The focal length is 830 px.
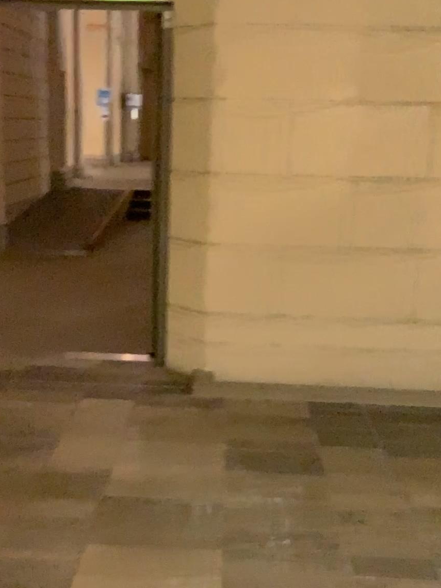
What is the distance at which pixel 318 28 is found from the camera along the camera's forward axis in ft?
15.0

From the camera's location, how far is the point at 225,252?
4828 millimetres

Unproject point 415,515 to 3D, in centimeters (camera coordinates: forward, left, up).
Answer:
(331, -78, -89)

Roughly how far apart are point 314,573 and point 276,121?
2.67m

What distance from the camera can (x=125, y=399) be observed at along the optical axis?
4.48 meters

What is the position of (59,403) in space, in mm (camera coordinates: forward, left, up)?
(4387, 865, -588)

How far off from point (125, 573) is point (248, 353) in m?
2.30

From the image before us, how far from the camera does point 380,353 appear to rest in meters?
4.90

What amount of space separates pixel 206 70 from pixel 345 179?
0.99 m

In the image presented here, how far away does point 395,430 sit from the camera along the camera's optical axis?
4255mm

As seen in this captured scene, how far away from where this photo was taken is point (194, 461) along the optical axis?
3.72 m

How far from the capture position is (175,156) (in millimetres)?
4862

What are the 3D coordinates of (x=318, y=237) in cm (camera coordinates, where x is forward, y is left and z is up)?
(480, -56, 32)

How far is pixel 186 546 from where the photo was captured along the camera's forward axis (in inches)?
117

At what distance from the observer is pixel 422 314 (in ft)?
16.0
